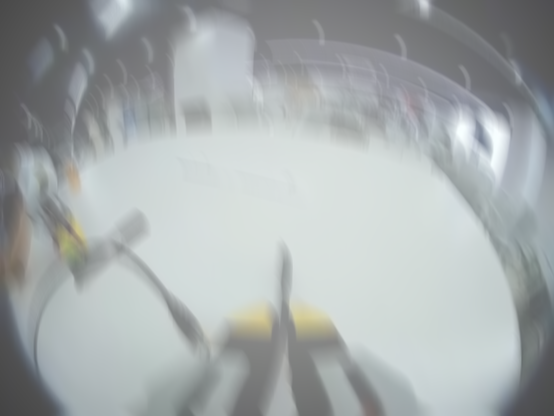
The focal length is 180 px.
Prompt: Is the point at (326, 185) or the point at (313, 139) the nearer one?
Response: The point at (326, 185).

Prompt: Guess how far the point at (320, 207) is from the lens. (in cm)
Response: Around 24.8 centimetres.

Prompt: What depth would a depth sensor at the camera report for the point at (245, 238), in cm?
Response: Around 19.3 centimetres.

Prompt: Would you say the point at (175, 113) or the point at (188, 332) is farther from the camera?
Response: The point at (175, 113).

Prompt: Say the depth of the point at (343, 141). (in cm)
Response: Around 65.1 centimetres.

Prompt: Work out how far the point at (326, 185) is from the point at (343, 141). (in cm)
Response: Around 45.7 centimetres.

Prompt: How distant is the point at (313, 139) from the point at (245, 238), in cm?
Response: Around 56.2 centimetres.

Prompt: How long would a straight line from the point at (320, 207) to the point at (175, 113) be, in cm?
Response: Around 337.6 centimetres.

